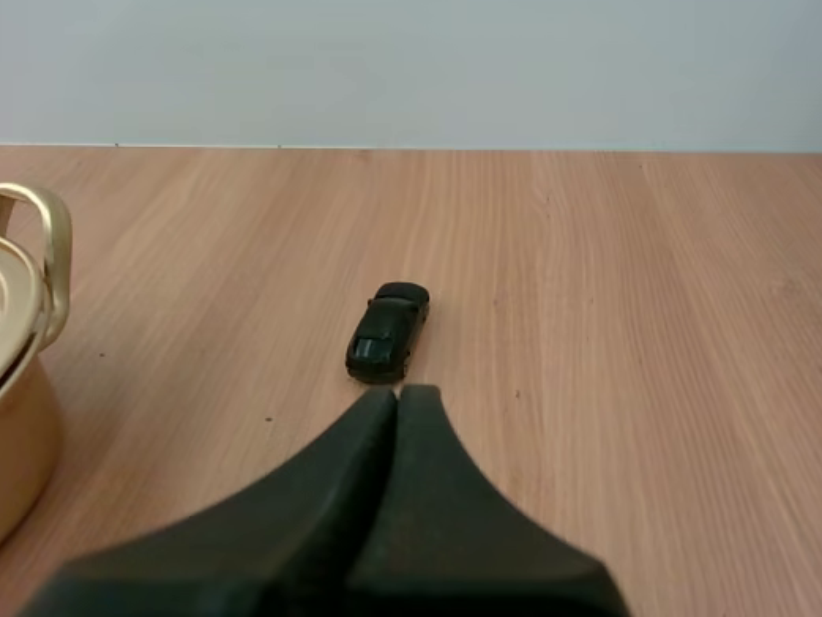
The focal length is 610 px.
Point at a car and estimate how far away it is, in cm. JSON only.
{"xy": [385, 330], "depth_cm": 28.9}
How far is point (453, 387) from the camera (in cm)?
28.6
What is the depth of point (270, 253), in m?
0.376
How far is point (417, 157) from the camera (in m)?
0.476
